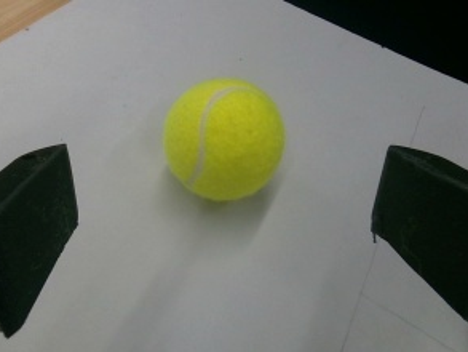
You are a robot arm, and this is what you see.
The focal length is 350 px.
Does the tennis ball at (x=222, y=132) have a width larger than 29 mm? Yes
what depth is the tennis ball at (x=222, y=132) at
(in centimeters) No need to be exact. About 16 cm
